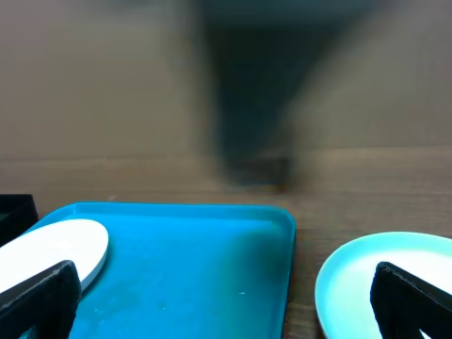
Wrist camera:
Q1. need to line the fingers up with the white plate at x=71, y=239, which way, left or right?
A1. Left.

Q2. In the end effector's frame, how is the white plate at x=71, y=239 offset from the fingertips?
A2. 22.4 cm left, 20.6 cm down, 28.5 cm forward.

